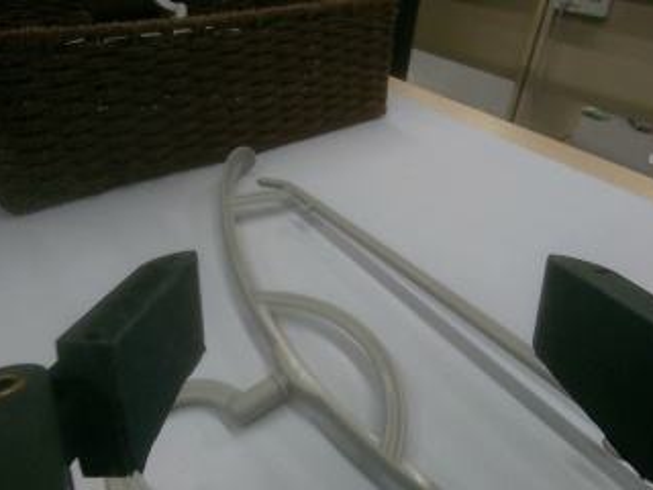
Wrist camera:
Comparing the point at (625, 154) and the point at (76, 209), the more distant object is the point at (625, 154).
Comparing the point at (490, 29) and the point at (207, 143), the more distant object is the point at (490, 29).
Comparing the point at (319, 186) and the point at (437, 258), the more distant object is the point at (319, 186).
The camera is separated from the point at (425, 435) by 20.4 cm.
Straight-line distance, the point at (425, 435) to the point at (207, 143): 29.8 cm.
